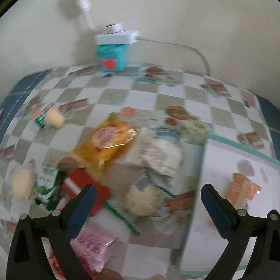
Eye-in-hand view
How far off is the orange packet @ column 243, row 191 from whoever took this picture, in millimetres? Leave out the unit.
145
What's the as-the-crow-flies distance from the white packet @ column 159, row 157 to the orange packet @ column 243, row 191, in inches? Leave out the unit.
5.8
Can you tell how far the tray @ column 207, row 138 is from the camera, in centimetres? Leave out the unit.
20.0
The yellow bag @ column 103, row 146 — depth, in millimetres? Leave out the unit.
186
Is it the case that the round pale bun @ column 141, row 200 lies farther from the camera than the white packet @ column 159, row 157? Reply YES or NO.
NO
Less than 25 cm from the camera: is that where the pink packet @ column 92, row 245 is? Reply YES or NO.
YES
